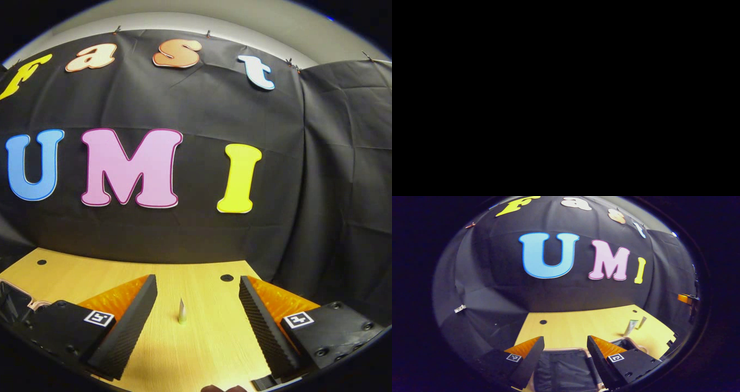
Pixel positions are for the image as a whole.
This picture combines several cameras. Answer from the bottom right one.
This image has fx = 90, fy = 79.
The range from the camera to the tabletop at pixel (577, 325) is 21.3 in.
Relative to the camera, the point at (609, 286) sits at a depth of 24.5 in.
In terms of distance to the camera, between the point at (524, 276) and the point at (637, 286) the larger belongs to the point at (637, 286).
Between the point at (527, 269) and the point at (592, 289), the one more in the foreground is the point at (527, 269).
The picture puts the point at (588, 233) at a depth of 16.3 in.
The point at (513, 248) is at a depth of 15.1 in.
